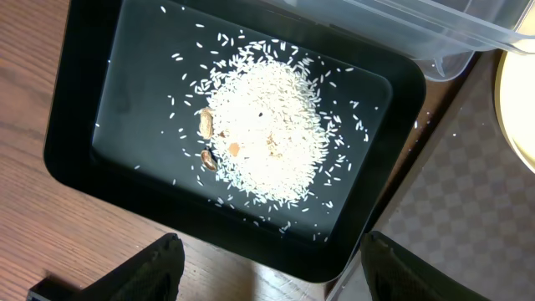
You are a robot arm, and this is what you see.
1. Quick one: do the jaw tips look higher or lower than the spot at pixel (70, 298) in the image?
higher
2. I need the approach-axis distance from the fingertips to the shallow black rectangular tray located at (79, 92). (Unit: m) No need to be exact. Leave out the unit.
0.17
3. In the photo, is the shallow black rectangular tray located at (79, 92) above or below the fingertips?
above
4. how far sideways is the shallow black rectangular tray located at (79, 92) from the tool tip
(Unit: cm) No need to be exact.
17 left
